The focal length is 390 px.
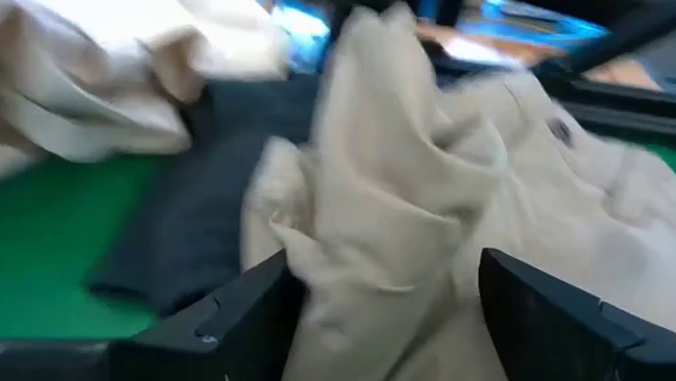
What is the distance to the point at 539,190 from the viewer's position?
21.0cm

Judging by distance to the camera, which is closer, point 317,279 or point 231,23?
point 317,279

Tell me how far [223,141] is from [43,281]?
0.403ft

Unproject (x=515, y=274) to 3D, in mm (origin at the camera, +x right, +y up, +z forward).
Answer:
(39, -18, 84)

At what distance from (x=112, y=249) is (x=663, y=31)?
401 mm

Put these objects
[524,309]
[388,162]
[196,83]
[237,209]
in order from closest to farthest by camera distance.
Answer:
[524,309] → [388,162] → [237,209] → [196,83]

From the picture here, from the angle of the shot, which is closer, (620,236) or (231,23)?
(620,236)

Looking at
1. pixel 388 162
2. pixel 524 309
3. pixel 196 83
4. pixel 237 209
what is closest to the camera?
pixel 524 309

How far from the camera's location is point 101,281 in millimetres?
195

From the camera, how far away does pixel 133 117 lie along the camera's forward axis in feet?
0.75

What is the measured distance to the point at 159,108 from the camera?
9.90 inches

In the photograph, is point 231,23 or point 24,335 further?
point 231,23

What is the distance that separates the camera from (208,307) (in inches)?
2.79

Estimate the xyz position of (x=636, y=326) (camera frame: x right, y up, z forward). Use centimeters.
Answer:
(4.9, -2.2, 6.2)

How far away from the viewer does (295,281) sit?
96 millimetres

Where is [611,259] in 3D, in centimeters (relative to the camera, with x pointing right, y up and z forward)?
(13.3, -3.3, 18.4)

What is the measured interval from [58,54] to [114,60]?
3.0cm

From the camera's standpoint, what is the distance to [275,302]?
0.08m

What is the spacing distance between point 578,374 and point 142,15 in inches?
10.38

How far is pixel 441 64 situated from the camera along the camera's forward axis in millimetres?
362

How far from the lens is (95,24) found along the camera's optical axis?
0.648 ft

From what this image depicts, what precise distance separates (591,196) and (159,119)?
26.0 cm

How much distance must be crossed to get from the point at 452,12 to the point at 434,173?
45.3 cm
